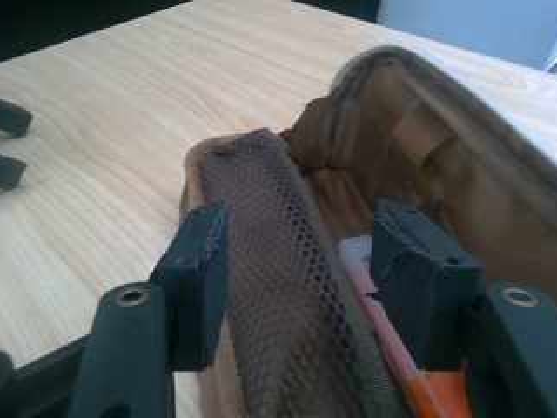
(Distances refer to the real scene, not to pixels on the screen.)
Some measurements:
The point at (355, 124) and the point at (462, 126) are 7.7 centimetres apart.
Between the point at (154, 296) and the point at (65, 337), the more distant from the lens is the point at (65, 337).
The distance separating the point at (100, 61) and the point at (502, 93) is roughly 42.4 centimetres.
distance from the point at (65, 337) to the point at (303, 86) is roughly 29.5 centimetres
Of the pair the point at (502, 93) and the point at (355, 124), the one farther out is the point at (502, 93).
